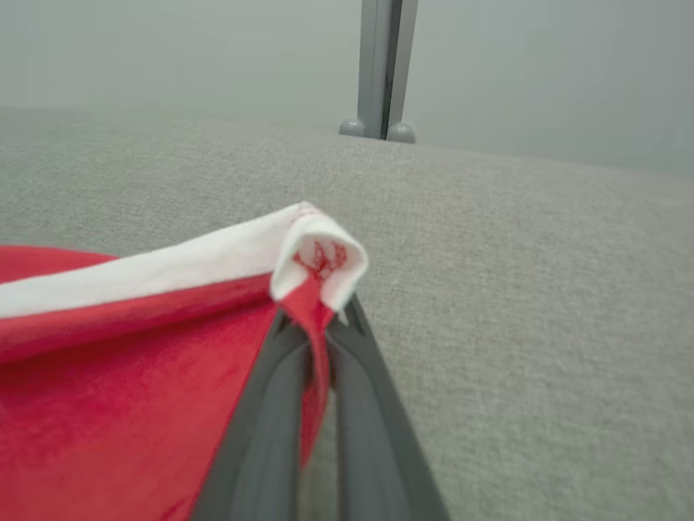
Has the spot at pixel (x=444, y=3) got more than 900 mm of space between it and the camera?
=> nope
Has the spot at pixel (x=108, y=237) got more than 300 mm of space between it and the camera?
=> nope
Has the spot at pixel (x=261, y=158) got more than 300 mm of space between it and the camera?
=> nope
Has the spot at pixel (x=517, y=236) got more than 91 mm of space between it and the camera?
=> yep
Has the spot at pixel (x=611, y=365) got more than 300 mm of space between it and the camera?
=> nope
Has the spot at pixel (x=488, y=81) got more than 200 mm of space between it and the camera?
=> yep
